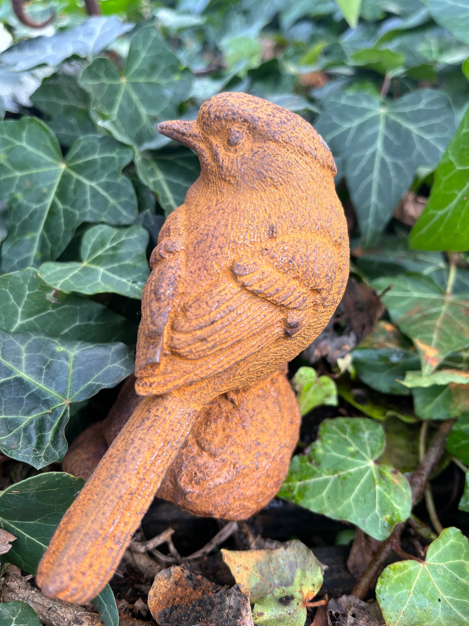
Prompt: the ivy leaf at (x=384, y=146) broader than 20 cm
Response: No.

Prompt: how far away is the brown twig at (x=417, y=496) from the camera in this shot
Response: Approx. 20.8 cm.

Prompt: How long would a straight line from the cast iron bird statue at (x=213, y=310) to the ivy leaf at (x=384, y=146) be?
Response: Approx. 14.8 cm.

